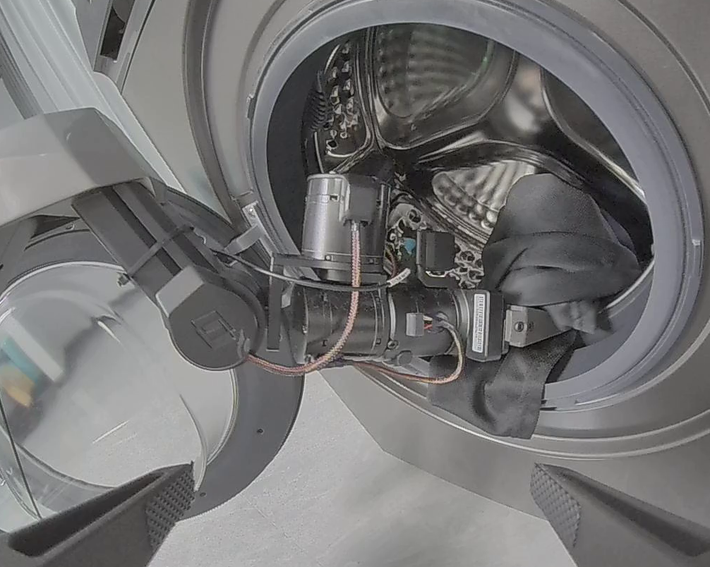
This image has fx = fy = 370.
Relative to the camera, the spot at (164, 142) is deeper than the spot at (677, 375) by 0.18 meters.
Checking the spot at (405, 458) against the spot at (363, 316), the one with less depth is the spot at (363, 316).
By my estimate, the spot at (384, 420) is 0.52 meters from the camera.
The 3D distance between the spot at (543, 544) and the spot at (679, 430) comes to 0.33 meters.
The actual distance between the spot at (405, 458) and the spot at (677, 375) is close to 0.52 meters.
A string stretched from the spot at (164, 142) to the spot at (363, 316) would measure 0.30 meters.
The spot at (679, 430) lies at roughly 0.19 meters from the camera.
